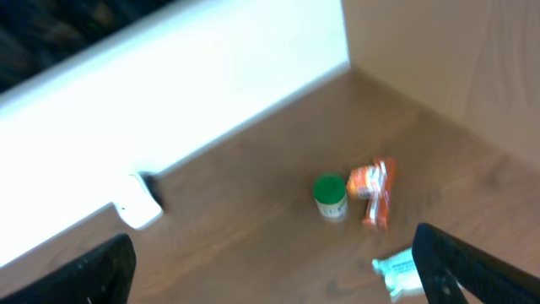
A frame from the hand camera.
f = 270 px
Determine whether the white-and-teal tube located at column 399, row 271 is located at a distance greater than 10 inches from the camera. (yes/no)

Yes.

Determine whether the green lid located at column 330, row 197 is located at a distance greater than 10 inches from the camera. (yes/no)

Yes.

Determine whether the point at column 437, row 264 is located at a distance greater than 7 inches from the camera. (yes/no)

No.

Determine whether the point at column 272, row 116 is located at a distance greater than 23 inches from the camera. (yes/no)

Yes.

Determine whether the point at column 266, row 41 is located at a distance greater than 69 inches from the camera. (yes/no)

No.

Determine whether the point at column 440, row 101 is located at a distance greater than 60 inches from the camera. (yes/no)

No.

